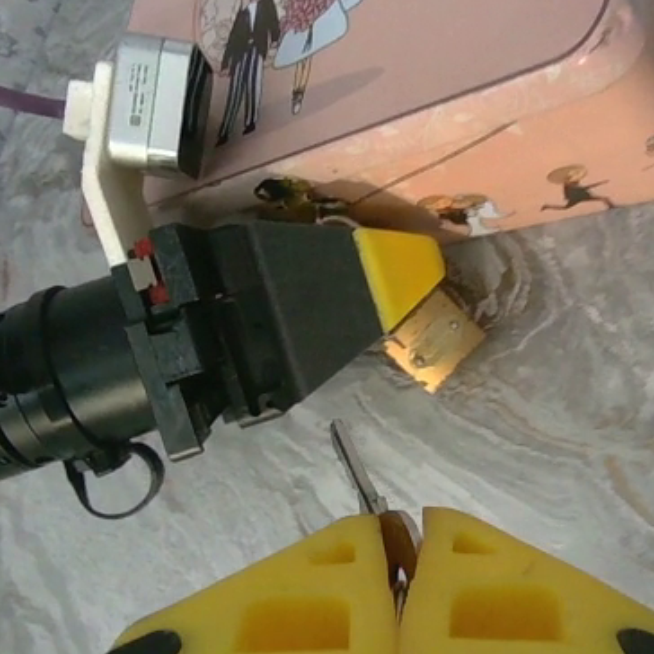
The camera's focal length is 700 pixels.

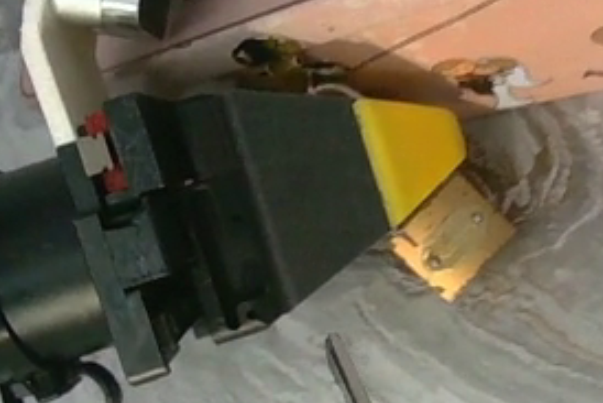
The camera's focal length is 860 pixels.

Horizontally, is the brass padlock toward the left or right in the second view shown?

Right.

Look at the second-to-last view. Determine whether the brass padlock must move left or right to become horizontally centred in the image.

Left.

